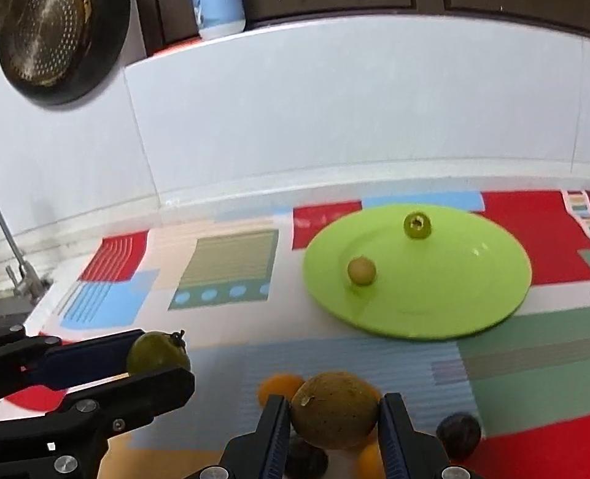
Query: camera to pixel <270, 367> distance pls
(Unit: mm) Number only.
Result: 282
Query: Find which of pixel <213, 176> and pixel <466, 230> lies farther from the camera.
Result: pixel <213, 176>
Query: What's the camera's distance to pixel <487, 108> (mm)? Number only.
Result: 418
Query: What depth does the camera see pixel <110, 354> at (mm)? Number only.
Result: 145
